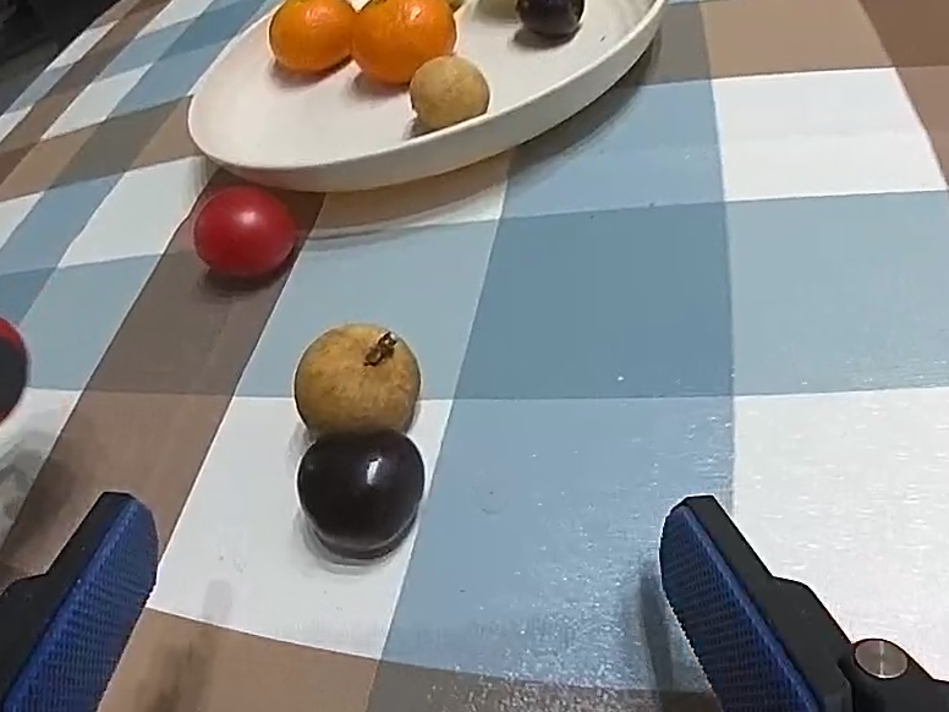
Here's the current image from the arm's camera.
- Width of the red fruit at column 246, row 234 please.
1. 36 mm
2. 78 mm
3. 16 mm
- 1
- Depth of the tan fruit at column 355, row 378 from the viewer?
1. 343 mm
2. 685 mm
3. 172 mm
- 3
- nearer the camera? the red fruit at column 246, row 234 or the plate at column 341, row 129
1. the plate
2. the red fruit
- 2
